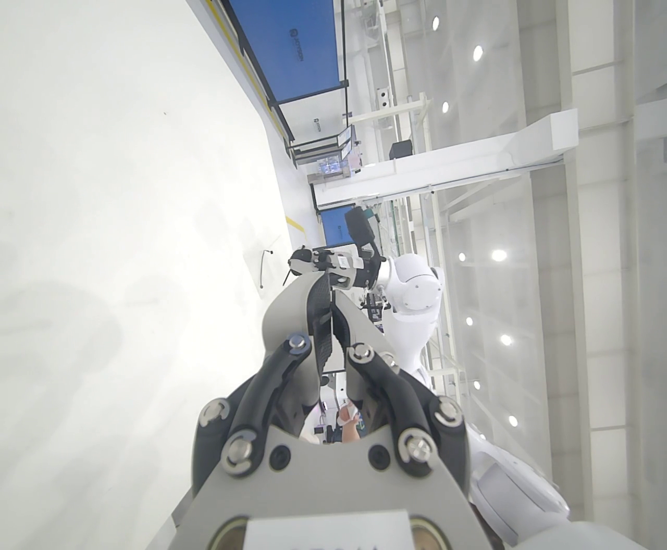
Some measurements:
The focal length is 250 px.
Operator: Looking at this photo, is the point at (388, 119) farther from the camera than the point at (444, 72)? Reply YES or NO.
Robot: YES
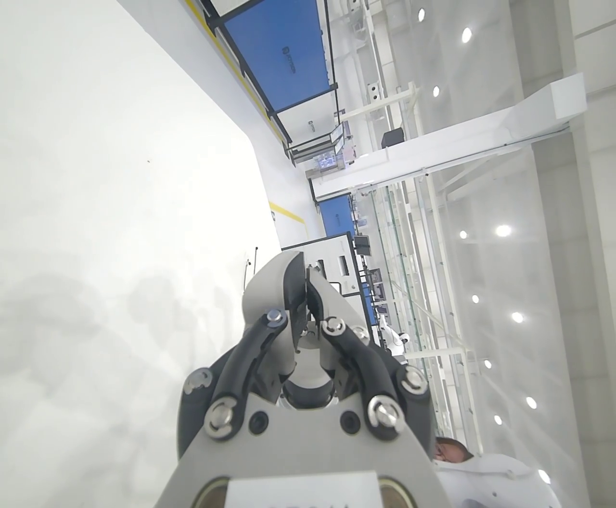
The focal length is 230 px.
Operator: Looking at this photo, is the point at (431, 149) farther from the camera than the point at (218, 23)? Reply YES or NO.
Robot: YES
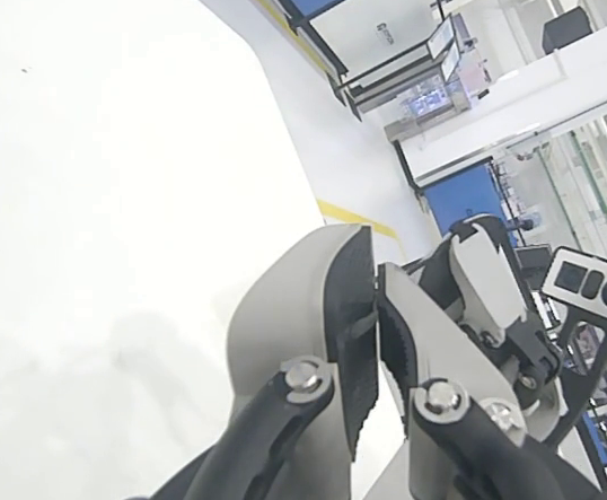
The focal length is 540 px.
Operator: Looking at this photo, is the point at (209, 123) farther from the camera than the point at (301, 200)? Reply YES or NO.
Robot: NO
